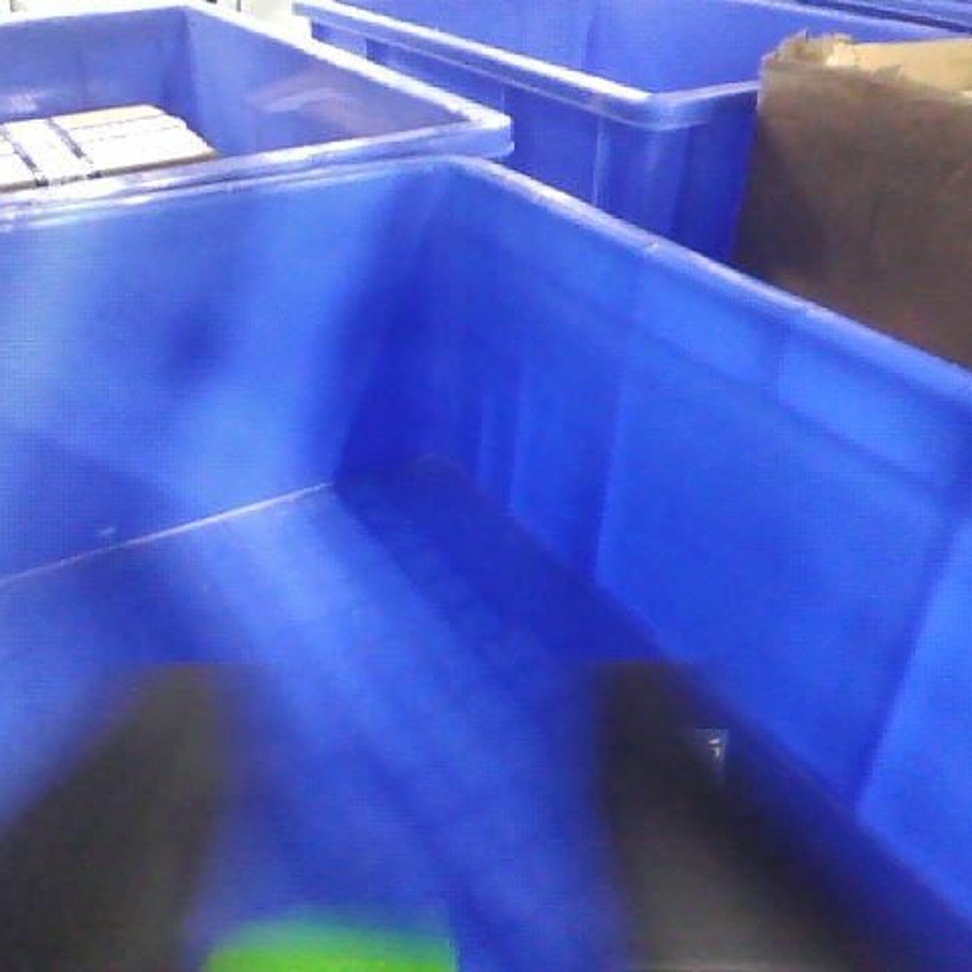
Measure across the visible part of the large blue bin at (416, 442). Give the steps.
True span ≈ 30.8 cm
Endpoints: (415, 914), (418, 160)
Span in pixels = √((418 - 415)² + (914 - 160)²) = 754 px
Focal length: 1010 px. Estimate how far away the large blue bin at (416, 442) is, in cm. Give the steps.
Distance = focal length × true span / span in pixels = 1010 × 30.8 / 754 = 41.3 cm
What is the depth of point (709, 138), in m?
0.559
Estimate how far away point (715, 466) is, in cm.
34.4
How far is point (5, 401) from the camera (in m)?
0.408
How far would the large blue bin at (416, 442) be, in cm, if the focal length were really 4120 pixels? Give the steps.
Distance = focal length × true span / span in pixels = 4120 × 30.8 / 754 = 168.3 cm
